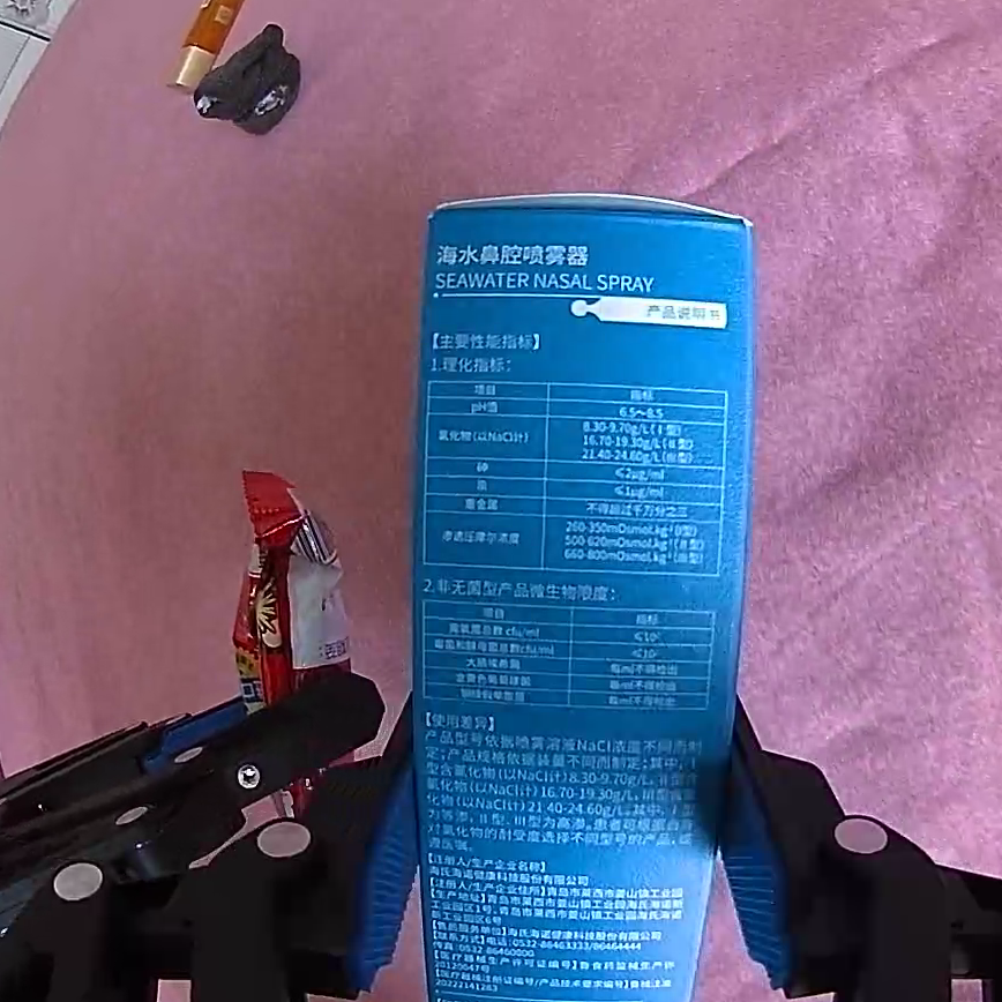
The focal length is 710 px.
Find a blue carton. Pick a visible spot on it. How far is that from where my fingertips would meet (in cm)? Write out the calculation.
Where the fingertips would meet: pixel (570, 722), depth ≈ 12.9 cm
Blue carton: pixel (583, 468), depth ≈ 9.7 cm
Ahead = object depth − fingertip depth = 9.7 − 12.9 = -3.2 cm
Right of the fingertips ≈ 0.2 cm
Down from the fingertips ≈ -4.5 cm
Total distance = √(ahead² + right² + down²) = √((-3.2)² + 0.2² + (-4.5)²) = 5.5 cm
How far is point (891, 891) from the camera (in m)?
0.064
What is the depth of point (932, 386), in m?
0.179
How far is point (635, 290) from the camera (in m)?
0.094
